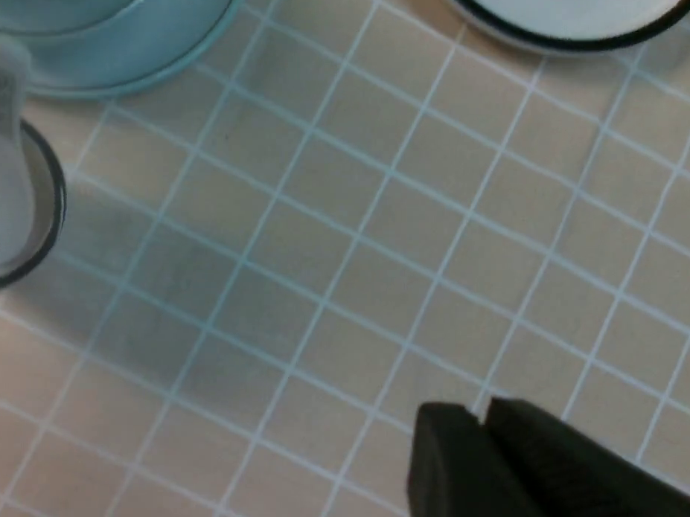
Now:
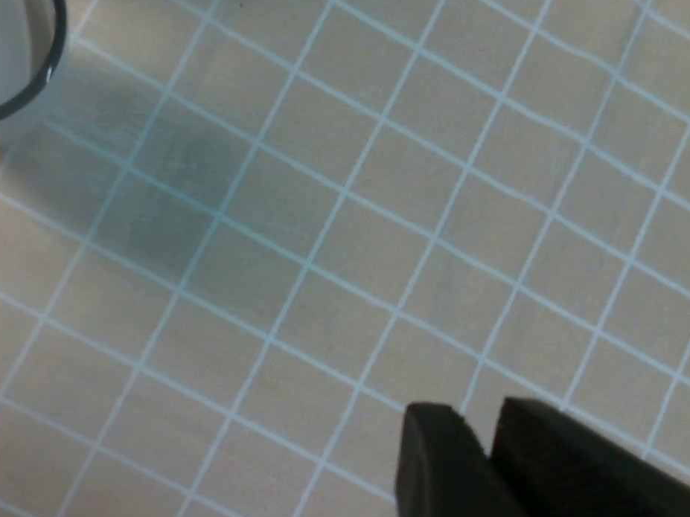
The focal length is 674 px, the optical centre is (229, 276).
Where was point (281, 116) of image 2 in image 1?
[265, 234]
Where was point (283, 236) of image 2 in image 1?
[266, 346]
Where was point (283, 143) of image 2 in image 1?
[267, 259]
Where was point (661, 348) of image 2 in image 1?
[617, 443]
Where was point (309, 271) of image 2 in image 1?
[291, 376]
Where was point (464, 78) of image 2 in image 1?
[434, 195]
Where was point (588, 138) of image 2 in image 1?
[551, 249]
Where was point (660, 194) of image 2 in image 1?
[619, 298]
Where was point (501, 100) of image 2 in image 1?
[468, 216]
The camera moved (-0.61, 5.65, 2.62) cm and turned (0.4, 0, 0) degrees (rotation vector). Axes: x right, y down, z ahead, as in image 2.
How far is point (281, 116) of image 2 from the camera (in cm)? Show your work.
In image 1: (265, 234)
Lens distortion: small
Corrected for the turn = (265, 234) rotated by (-0.4, 0, 0) degrees = (265, 239)
Parallax in y = 239 - 116 = 123 px
Pixels from centre = 239 - 276 = -37 px
Depth = (focal length * move down - pixels from centre * move ahead) / parallax = (674 * 5.65 - (-37) * 2.62) / 123 = (3808.1 - (-96.94)) / 123 = 3905.04 / 123 = 31.7 cm
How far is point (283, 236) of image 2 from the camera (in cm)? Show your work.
In image 1: (266, 346)
Lens distortion: small
Corrected for the turn = (266, 346) rotated by (-0.4, 0, 0) degrees = (266, 351)
Parallax in y = 351 - 236 = 115 px
Pixels from centre = 351 - 276 = 75 px
Depth = (focal length * move down - pixels from centre * move ahead) / parallax = (674 * 5.65 - 75 * 2.62) / 115 = (3808.1 - 196.5) / 115 = 3611.6 / 115 = 31.4 cm
